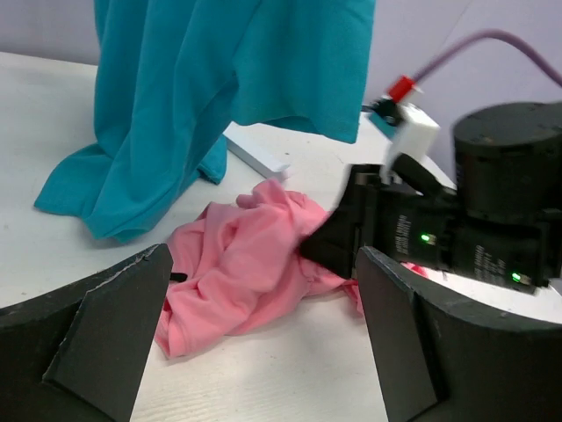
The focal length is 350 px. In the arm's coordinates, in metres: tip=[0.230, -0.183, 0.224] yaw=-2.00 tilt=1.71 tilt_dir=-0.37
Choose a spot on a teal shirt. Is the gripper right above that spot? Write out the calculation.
Teal shirt: pixel (188, 66)
Spot straight below the gripper: (177, 411)
Offset right in the image ≈ -0.069 m (measured in the arm's xy plane; from this camera angle, the point appears right of the landing spot)
Offset up in the image ≈ 0.199 m
Image right, in the arm's axes = (cos(yaw), sin(yaw)) = (cos(-2.00), sin(-2.00)) = (-0.416, -0.909)
Image up, in the arm's axes = (-sin(yaw), cos(yaw)) = (0.909, -0.416)
Move = offset right × image right + offset up × image up = -0.069 × (-0.416, -0.909) + 0.199 × (0.909, -0.416) = (0.210, -0.020) m
Target = tip + move = (0.230, -0.183) + (0.210, -0.020) = (0.440, -0.203) m
Distance to move = √(0.210² + (-0.020)²) = 0.211 m
Lined up (within 0.02 m)? 0.211 ≥ 0.02, so no
